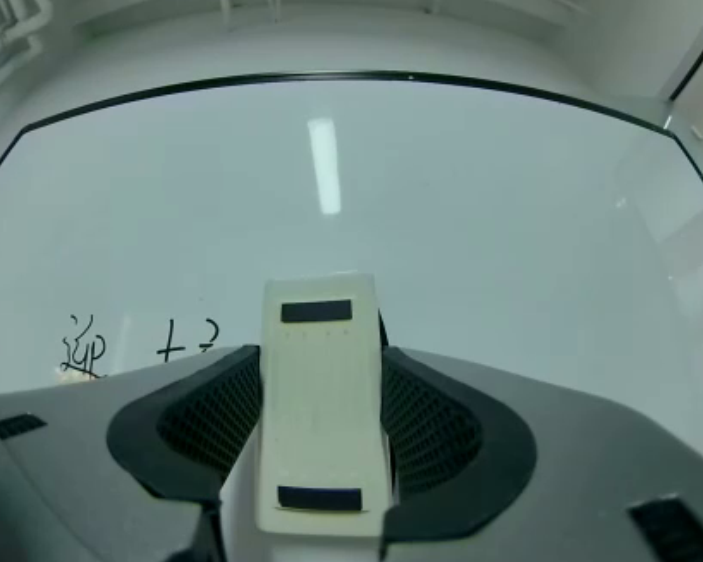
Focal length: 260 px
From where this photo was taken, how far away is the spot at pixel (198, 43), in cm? approx. 82.1 centimeters
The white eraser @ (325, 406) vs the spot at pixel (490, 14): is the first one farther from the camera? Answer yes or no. no
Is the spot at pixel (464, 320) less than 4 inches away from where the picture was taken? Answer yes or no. no
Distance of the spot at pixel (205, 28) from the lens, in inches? approx. 34.8 inches
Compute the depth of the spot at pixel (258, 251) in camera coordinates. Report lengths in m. approx. 0.156 meters
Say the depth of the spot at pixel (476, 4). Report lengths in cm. approx. 108.2 centimeters
